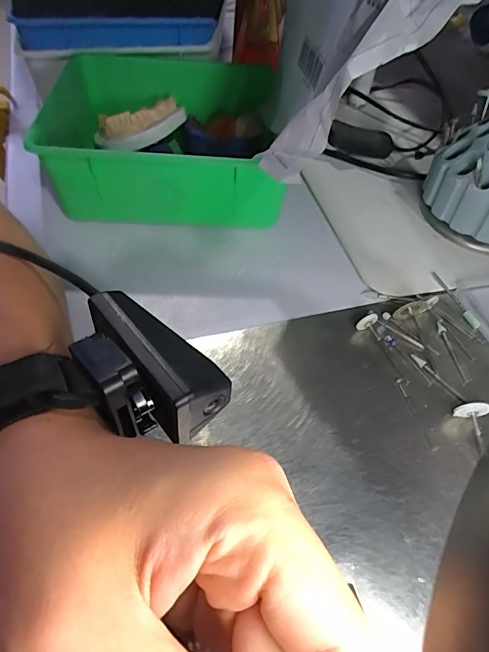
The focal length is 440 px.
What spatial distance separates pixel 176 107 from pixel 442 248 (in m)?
0.249

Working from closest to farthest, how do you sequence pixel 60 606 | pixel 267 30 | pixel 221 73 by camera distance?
pixel 60 606 → pixel 221 73 → pixel 267 30

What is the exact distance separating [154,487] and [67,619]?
0.033 metres

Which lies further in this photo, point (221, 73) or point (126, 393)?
point (221, 73)

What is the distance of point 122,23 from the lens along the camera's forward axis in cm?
37.7

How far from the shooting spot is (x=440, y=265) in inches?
14.78

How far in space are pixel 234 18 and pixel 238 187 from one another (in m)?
0.262

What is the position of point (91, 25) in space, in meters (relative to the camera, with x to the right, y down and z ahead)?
(-0.123, -0.242, 0.366)

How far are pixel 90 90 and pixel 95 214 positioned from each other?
0.130 m

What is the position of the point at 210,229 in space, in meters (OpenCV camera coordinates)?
(-0.026, -0.072, 0.338)

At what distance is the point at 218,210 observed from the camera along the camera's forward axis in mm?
328

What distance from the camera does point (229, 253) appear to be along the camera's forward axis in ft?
1.058

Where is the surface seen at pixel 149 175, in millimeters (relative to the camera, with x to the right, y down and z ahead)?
(-61, -96, 288)

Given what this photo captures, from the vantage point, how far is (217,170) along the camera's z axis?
0.287 meters

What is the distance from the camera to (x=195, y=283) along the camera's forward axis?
299 millimetres

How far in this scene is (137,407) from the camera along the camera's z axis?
0.554ft

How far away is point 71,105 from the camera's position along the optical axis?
0.333m

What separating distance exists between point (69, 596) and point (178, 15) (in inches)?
16.97

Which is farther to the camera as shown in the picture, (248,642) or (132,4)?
(132,4)

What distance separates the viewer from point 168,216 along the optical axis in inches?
12.92

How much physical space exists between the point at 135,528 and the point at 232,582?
0.027 m

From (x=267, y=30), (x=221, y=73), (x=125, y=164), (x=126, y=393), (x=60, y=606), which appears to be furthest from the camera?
(x=267, y=30)

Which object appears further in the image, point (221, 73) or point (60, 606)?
point (221, 73)
